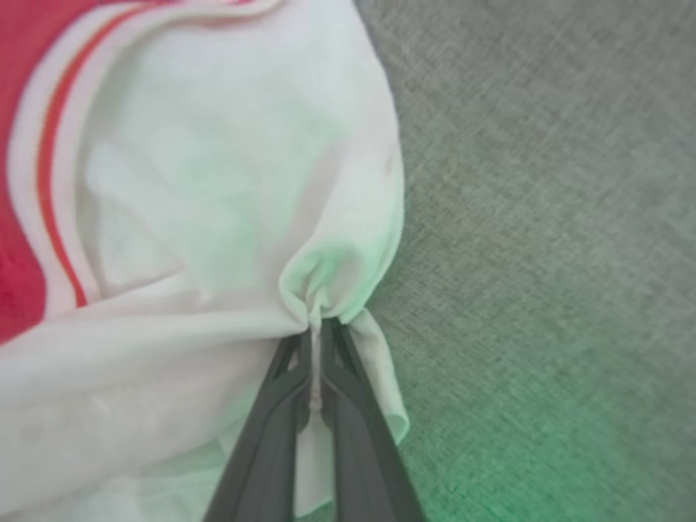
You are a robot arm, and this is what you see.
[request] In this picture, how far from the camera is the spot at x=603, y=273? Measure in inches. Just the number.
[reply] 3.2
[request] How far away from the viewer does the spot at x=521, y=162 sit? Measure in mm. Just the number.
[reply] 81
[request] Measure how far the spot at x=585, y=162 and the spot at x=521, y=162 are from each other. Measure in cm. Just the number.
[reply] 1.3
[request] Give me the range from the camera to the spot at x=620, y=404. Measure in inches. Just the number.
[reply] 3.3
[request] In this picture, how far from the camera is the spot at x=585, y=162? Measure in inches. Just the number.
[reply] 3.2
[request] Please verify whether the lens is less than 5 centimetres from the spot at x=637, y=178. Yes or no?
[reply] no
